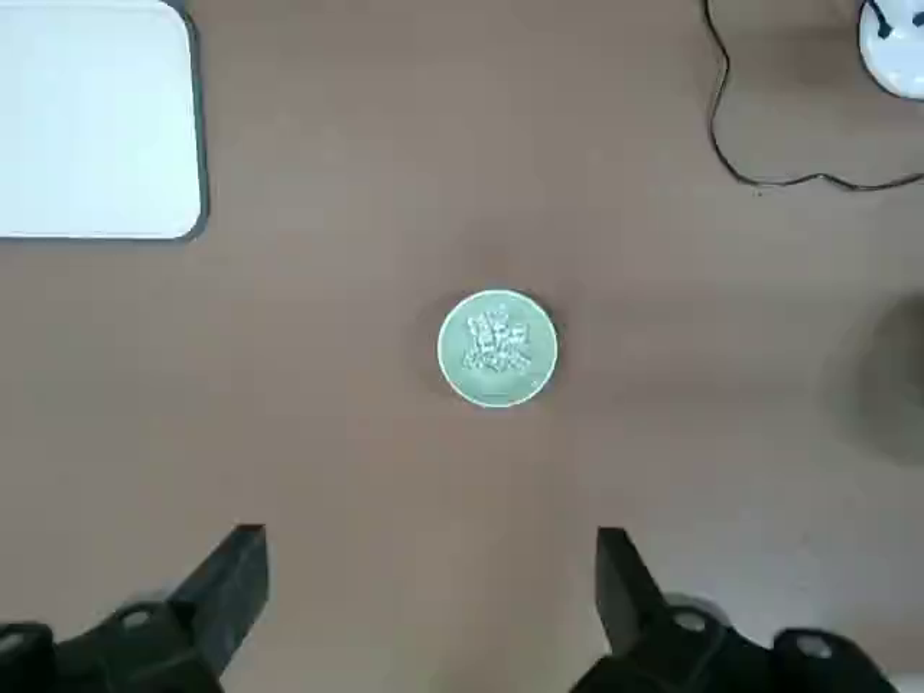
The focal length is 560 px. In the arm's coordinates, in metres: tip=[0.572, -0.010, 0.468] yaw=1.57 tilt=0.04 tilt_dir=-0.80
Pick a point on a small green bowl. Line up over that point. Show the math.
Small green bowl: pixel (497, 350)
Spot straight below the gripper: (476, 337)
Error right in the picture ≈ 0.023 m
Error up in the picture ≈ -0.013 m
Picture right, in the arm's axes = (cos(yaw), sin(yaw)) = (cos(1.57), sin(1.57)) = (0.001, 1.000)
Picture up, in the arm's axes = (-sin(yaw), cos(yaw)) = (-1.000, 0.001)
Move = error right * picture right + error up * picture up = 0.023 * (0.001, 1.000) + (-0.013) * (-1.000, 0.001) = (0.013, 0.023) m
Goal = tip + move = (0.572, -0.010) + (0.013, 0.023) = (0.585, 0.013) m
Length of the move = sqrt(0.013^2 + 0.023^2) = 0.026 m
Lined up before the move (within 0.02 m)? 0.026 >= 0.02, so no
